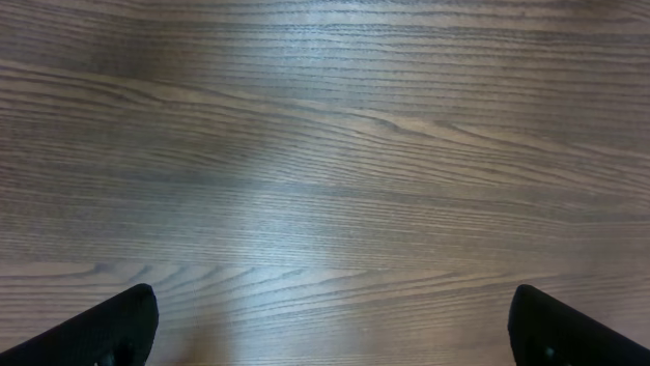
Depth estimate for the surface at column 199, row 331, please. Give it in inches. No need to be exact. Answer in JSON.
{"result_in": 14}
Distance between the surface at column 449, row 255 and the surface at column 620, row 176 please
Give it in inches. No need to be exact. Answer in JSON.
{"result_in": 9}
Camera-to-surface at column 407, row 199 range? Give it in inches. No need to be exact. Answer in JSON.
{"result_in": 13}
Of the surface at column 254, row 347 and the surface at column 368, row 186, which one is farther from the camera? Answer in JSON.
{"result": "surface at column 254, row 347"}
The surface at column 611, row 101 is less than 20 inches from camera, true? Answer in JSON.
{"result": true}
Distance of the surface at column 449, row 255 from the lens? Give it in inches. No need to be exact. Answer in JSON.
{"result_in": 15}
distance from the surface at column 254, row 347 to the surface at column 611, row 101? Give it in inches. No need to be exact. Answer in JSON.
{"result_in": 18}
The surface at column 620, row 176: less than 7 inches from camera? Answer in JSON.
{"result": false}
